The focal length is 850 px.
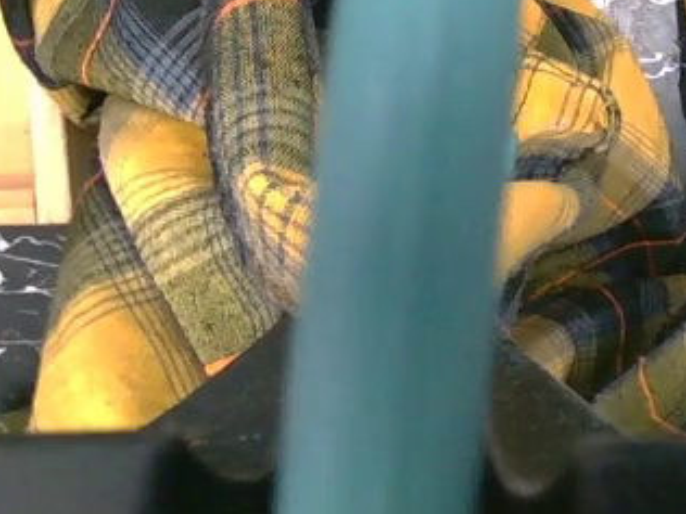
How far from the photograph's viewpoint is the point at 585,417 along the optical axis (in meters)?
0.084

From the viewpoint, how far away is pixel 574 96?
0.562 ft

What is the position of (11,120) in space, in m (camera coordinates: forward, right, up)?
(0.432, -0.165, 0.069)

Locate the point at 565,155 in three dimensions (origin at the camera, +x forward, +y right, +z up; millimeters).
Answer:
(168, 45, 21)

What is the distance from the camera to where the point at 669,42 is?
39.9 centimetres

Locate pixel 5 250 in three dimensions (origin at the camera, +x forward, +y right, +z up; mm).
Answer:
(454, -174, 4)

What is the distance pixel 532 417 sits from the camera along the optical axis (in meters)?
0.091

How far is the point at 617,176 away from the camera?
35.7cm

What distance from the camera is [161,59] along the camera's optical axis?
20.1cm

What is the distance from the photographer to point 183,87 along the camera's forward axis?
0.651 ft

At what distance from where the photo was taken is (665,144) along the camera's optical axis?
364 millimetres

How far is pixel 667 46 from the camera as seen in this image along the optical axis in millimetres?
400

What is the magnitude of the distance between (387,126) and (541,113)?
117 millimetres

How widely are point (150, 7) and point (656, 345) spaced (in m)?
0.241
